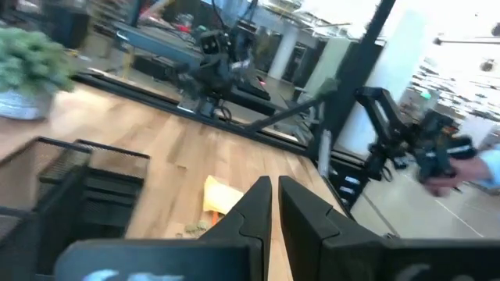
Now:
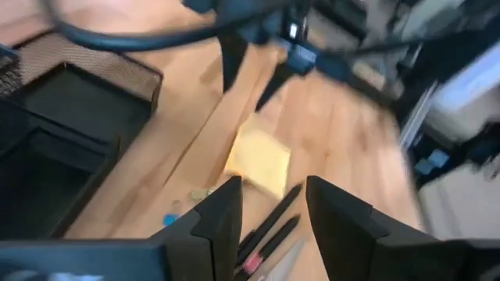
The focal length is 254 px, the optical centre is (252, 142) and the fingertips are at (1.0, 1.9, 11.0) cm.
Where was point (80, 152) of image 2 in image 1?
[115, 209]
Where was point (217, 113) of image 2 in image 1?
[186, 179]
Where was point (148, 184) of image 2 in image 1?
[156, 227]
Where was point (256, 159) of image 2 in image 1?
[222, 201]
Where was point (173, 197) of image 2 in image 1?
[175, 231]
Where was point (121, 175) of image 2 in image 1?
[136, 225]
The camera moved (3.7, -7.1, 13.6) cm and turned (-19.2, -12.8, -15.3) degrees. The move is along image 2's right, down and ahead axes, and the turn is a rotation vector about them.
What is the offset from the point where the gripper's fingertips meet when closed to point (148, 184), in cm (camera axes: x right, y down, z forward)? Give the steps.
Same point in image 1: (156, 227)
Lens distortion: small
Corrected for the turn = (156, 227) rotated by (19.2, 12.8, 15.3) degrees = (213, 119)
Shift in x = 213 − 148 = 65 px
Pixels from centre = 213 − 252 = -39 px
Depth = (focal length × move right − pixels from centre × move ahead) ÷ shift = (254 × 3.7 − (-39) × 13.6) ÷ 65 = (939.8 − (-530.4)) ÷ 65 = 1470.2 ÷ 65 = 22.6 cm
Right of the camera = (x − centre x) × depth ÷ focal length = (148 − 252) × 22.6 ÷ 254 = -9.3 cm
Down from the camera = (y − centre y) × depth ÷ focal length = (184 − 142) × 22.6 ÷ 254 = 3.7 cm
Offset = (right, down, depth) − fingertips = (-9.3, 3.7, 22.6) − (1.0, 1.9, 11.0) = (-10.3, 1.8, 11.6) cm
If I closed now, would that point be between the fingertips? no
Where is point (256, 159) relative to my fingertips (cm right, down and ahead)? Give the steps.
Same point in image 1: (222, 201)
Lens distortion: small
Corrected for the turn = (222, 201) rotated by (19.2, 12.8, 15.3) degrees = (276, 113)
Shift in y = 113 − 159 = -46 px
Pixels from centre = 113 − 142 = -29 px
Depth = (focal length × move down − pixels from centre × move ahead) ÷ shift = (254 × (-7.1) − (-29) × 13.6) ÷ (-46) = (-1803.4 − (-394.4)) ÷ (-46) = -1409 ÷ (-46) = 30.6 cm
Right of the camera = (x − centre x) × depth ÷ focal length = (256 − 252) × 30.6 ÷ 254 = 0.5 cm
Down from the camera = (y − centre y) × depth ÷ focal length = (159 − 142) × 30.6 ÷ 254 = 2.0 cm
Offset = (right, down, depth) − fingertips = (0.5, 2.0, 30.6) − (1.0, 1.9, 11.0) = (-0.5, 0.1, 19.6) cm
If I closed now, would that point be between the fingertips? no
